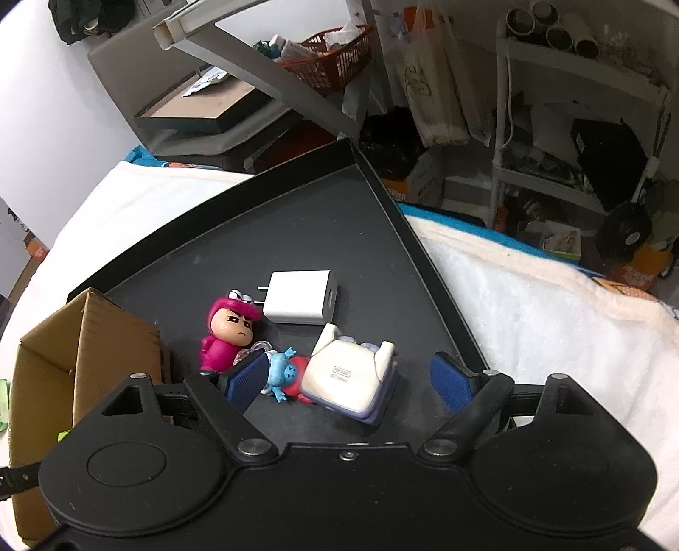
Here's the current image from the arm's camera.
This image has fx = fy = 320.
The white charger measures 49 mm across.
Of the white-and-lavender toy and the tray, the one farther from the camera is the tray.
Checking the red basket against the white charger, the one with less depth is the white charger.
